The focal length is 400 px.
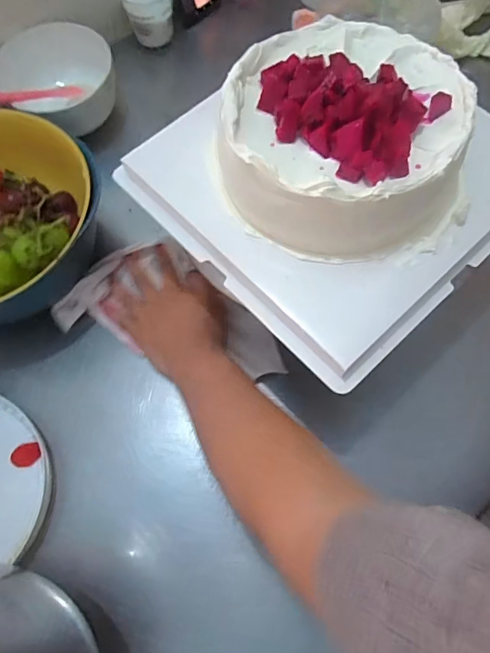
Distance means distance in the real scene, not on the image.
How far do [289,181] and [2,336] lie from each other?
37.7 centimetres

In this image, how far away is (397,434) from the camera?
415 mm

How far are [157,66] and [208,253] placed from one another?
45.7 cm

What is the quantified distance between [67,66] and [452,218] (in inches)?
21.36

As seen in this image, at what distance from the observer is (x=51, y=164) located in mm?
496

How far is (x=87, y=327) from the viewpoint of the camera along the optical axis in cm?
47.1

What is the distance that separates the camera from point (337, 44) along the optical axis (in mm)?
350

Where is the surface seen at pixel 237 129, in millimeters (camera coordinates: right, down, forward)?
(-5, -140, 308)

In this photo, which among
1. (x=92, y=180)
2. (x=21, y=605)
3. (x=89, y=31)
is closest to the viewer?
(x=21, y=605)

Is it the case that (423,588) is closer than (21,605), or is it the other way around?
(423,588)

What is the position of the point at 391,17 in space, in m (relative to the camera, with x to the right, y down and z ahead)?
(0.210, -0.434, 0.614)

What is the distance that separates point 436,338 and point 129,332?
337 millimetres

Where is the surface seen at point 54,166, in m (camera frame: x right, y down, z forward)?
(-0.224, -0.184, 0.497)

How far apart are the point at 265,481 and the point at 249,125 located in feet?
0.844

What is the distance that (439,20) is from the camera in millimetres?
607

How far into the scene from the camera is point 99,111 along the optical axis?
53.7cm

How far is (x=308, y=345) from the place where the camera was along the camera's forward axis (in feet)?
1.035

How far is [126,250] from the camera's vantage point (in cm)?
50.0

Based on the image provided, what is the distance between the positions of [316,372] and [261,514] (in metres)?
0.112

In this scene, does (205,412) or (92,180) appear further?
(92,180)

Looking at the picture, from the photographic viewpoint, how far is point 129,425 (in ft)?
1.458

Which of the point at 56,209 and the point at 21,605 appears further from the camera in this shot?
the point at 56,209

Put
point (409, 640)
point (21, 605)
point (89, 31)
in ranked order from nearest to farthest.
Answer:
point (409, 640), point (21, 605), point (89, 31)
